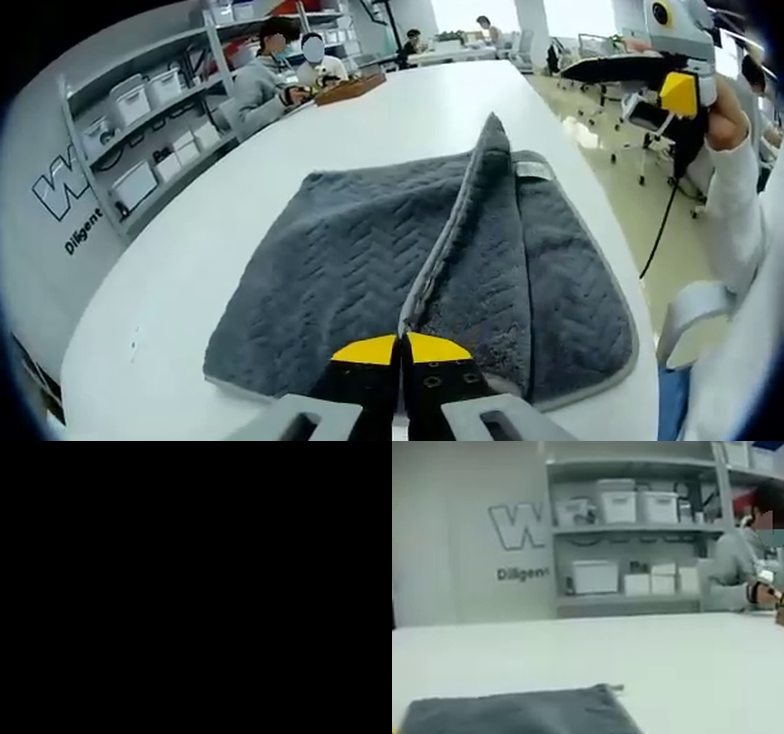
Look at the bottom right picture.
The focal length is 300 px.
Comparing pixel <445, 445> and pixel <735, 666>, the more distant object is pixel <445, 445>.
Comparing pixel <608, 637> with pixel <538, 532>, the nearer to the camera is pixel <608, 637>.
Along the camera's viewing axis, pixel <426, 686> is 0.5 m out.
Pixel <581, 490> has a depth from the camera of 2.8 m.
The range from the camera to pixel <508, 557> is 2.8 m.
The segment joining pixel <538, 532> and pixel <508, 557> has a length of 0.4 m.
